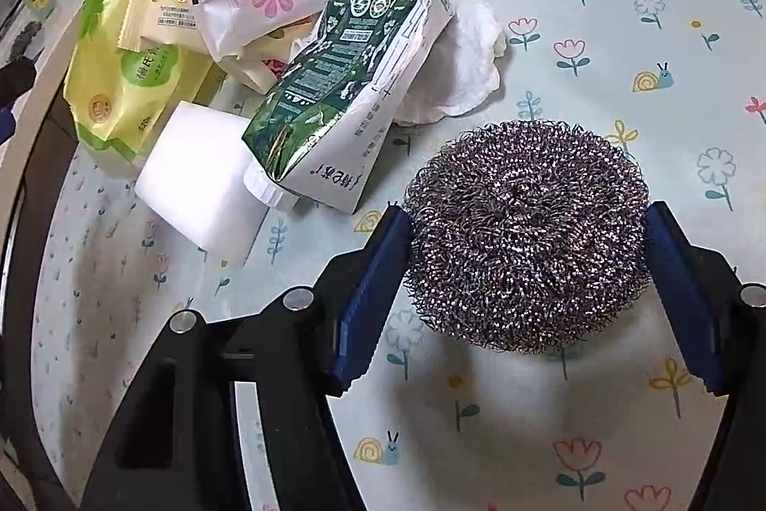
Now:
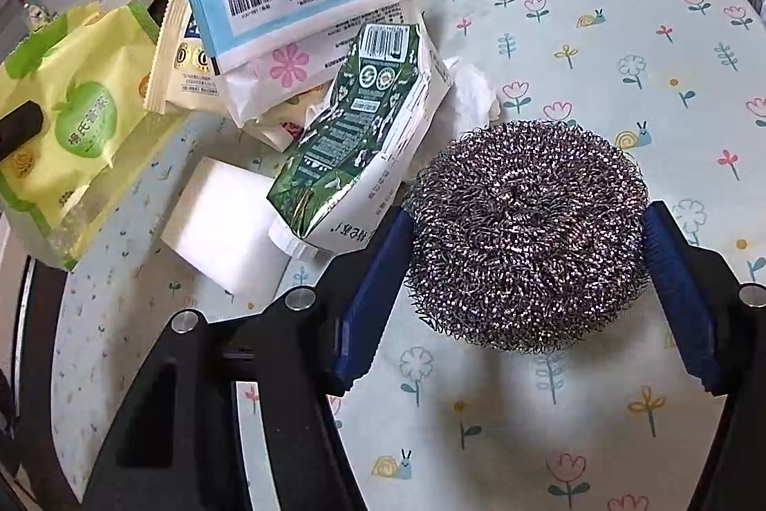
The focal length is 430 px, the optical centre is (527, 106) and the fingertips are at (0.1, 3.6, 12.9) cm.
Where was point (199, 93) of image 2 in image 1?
[176, 27]
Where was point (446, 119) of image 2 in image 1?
[446, 52]
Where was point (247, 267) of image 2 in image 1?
[221, 220]
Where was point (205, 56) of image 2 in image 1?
out of view
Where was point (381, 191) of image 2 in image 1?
[369, 128]
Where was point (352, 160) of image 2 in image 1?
[338, 92]
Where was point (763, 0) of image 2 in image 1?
out of view
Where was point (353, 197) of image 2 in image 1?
[337, 134]
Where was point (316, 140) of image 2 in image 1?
[299, 73]
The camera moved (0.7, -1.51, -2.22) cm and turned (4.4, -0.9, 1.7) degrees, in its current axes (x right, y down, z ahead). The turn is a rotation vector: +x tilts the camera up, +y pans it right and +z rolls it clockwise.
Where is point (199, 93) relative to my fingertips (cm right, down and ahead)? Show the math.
Match in image 1: (176, 27)
Lens distortion: too large to triangulate
Depth: about 18.8 cm
Right of the camera: about -18.3 cm
Down from the camera: about -0.7 cm
From the fingertips = (right, down, depth) - fingertips = (-18.3, -0.7, 18.8) - (0.1, 3.6, 12.9) = (-18.4, -4.3, 5.9) cm
Between the fingers? no
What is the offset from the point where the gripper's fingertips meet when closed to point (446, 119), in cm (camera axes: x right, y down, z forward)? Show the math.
Match in image 1: (446, 52)
Lens distortion: small
Corrected for the turn = (446, 52) rotated by (-4.4, 0.9, -1.7) degrees = (452, 88)
Parallax in y = 88 - 119 = -31 px
Pixels from centre = 88 - 106 = -18 px
Depth = (focal length * move down - pixels from centre * move ahead) / parallax = (430 * (-1.51) - (-18) * (-2.22)) / (-31) = (-649.3 - 39.96) / (-31) = -689.26 / (-31) = 22.2 cm
Right of the camera = (x - centre x) * depth / focal length = (446 - 527) * 22.2 / 430 = -4.2 cm
Down from the camera = (y - centre y) * depth / focal length = (119 - 106) * 22.2 / 430 = 0.7 cm
From the fingertips = (right, down, depth) - fingertips = (-4.2, 0.7, 22.2) - (0.1, 3.6, 12.9) = (-4.3, -2.9, 9.3) cm
Between the fingers? no
